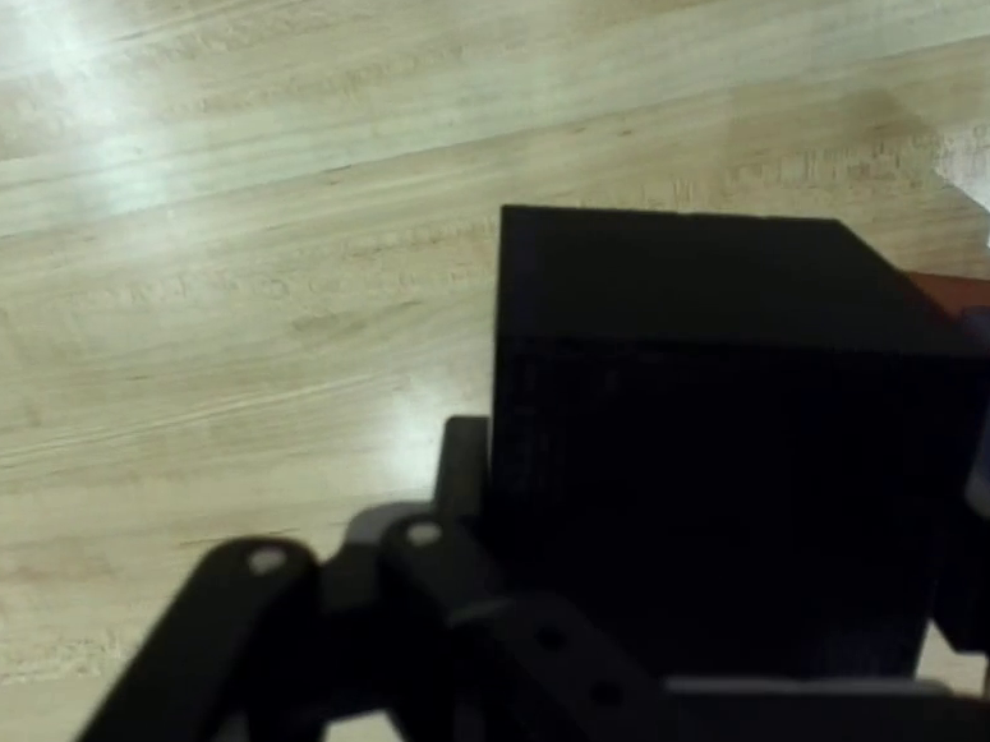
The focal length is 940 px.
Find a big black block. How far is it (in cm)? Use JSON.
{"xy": [745, 386], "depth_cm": 12.2}
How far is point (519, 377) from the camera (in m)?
0.12
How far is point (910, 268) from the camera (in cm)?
31.8
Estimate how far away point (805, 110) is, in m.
0.30
